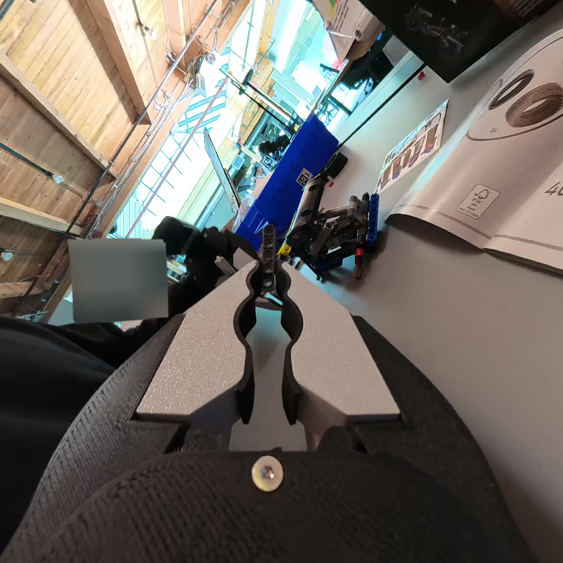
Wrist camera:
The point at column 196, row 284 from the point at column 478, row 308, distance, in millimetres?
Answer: 364 mm.
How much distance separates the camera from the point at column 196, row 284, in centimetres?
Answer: 41.2 cm.
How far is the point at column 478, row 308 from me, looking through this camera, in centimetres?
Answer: 12.5 cm.
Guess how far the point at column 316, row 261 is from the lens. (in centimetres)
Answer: 27.1 cm.
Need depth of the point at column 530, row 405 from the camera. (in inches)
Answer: 3.5 in.
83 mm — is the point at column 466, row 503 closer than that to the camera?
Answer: Yes.
